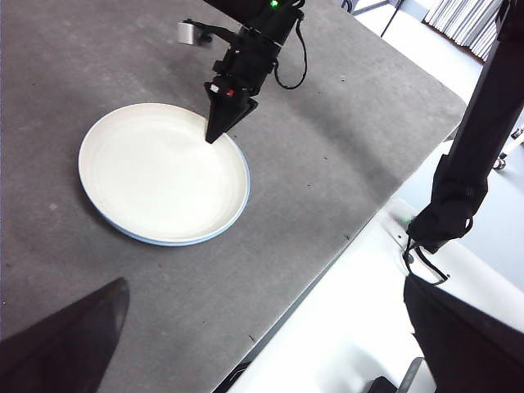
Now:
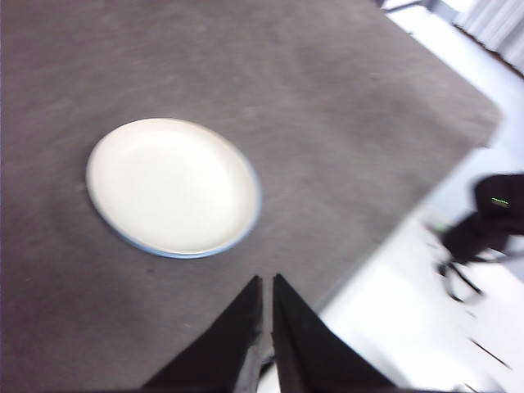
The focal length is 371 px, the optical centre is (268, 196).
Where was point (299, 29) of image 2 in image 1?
hidden
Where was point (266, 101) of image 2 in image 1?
hidden
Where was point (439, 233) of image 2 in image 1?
[405, 224]
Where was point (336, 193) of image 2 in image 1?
[308, 193]
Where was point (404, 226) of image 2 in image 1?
[374, 221]
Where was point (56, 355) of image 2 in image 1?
hidden
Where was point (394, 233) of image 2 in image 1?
[364, 229]
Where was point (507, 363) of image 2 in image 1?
hidden
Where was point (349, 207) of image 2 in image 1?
[320, 206]
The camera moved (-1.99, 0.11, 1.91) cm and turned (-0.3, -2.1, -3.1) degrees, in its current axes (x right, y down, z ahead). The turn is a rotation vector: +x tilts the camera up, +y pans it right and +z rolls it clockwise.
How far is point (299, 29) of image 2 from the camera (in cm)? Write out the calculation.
Match in image 1: hidden, so can't triangulate
Depth by eye ≈ 82.1 cm
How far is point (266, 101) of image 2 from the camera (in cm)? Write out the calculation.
Match in image 1: hidden, so can't triangulate
Depth by eye ≈ 64.9 cm
